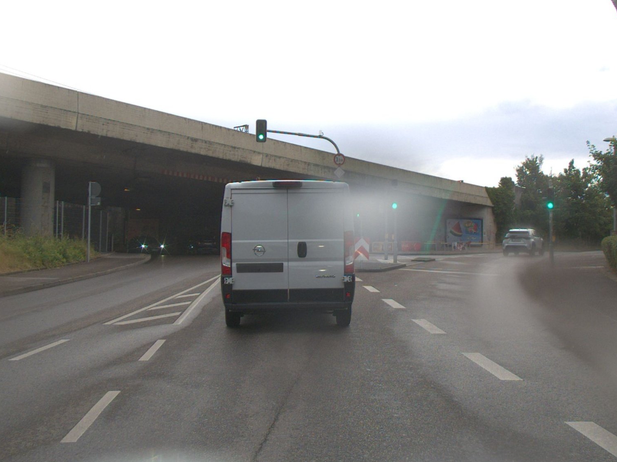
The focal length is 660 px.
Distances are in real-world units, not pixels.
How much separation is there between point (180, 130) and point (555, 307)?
26749 mm

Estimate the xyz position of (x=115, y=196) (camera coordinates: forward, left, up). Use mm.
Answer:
(53380, 15449, 2644)

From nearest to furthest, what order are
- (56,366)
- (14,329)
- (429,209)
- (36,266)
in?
(56,366), (14,329), (36,266), (429,209)

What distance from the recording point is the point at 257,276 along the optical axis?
380 inches

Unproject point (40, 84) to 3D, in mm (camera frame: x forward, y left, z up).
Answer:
(29286, 11787, 6158)

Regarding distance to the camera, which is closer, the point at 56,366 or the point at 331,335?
the point at 56,366

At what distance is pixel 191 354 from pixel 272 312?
97.2 inches

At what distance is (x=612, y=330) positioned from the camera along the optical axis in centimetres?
922

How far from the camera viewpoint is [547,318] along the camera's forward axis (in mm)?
11562

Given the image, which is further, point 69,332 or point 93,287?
point 93,287

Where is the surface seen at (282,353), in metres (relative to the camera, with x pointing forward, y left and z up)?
(8.31, 0.32, -1.46)

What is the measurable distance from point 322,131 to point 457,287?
53.0 ft

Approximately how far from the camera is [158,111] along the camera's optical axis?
34377mm

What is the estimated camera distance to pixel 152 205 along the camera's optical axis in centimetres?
6340

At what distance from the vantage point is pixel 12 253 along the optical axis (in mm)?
21724

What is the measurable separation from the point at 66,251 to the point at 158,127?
1090 centimetres

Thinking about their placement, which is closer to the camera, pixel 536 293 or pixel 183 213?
pixel 536 293

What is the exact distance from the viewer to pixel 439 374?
23.4 ft

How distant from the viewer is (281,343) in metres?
9.03

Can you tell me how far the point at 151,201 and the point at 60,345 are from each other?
50.5 meters

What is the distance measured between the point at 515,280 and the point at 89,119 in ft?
68.6

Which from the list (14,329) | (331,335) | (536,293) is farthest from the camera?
(536,293)

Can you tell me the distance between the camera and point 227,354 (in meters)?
8.32
